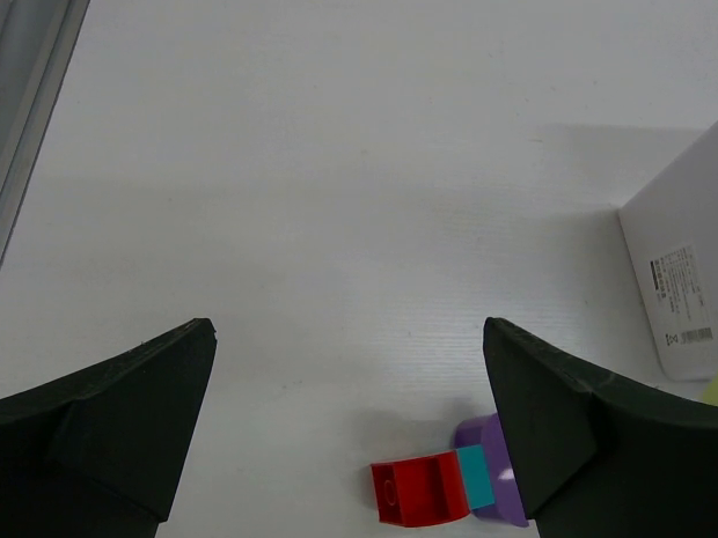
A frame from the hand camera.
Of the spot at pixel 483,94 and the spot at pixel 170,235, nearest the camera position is the spot at pixel 170,235.
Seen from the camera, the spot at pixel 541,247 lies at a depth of 349 mm.
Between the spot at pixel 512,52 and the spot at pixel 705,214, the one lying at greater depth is the spot at pixel 512,52.
